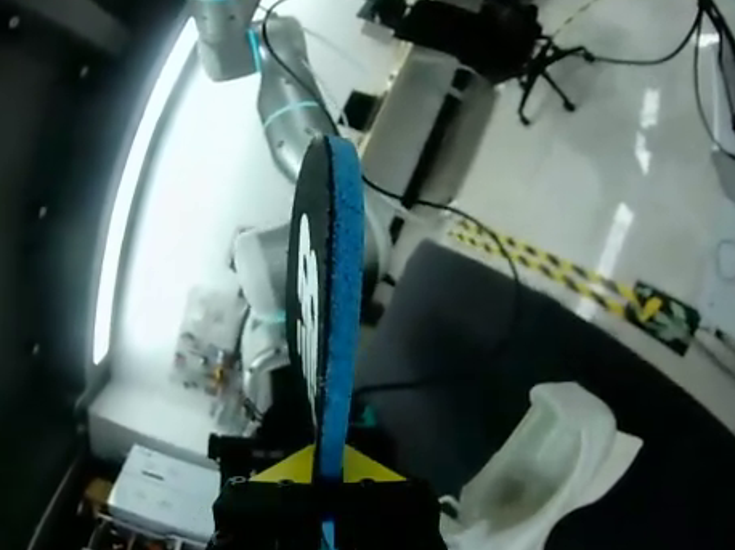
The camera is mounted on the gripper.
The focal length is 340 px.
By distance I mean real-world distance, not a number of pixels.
distance from pixel (552, 430) to pixel (135, 537) is roughly 11.3 ft
Measured in 3D, the distance from pixel (170, 76) to pixel (517, 345) is 10.0 ft.
Pixel (150, 297) and pixel (150, 100) sit about 6.4 ft from each other.
The nearer to the camera, of pixel (170, 76) and pixel (150, 297), is pixel (170, 76).
Pixel (135, 537) and pixel (517, 345) differ in depth, and the closer of them is pixel (517, 345).
Looking at pixel (552, 430) and pixel (150, 100), what sits nearer the lens is pixel (552, 430).
